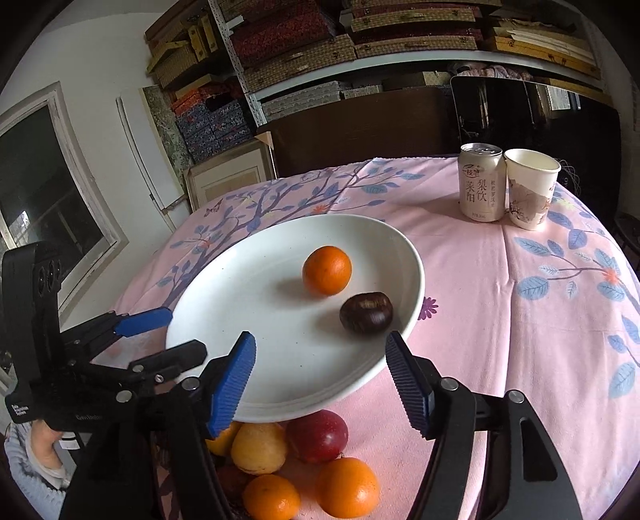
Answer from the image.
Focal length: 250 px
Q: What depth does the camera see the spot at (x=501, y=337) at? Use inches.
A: Approximately 5.9in.
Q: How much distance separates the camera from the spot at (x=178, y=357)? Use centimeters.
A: 12.7cm from the camera.
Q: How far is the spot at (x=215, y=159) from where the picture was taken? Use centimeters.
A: About 117.9cm.
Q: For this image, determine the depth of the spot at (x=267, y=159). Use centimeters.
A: Roughly 109.2cm from the viewpoint.
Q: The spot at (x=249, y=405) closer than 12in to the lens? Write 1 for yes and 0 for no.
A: 1
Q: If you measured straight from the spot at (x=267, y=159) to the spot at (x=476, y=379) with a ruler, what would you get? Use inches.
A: roughly 47.3in
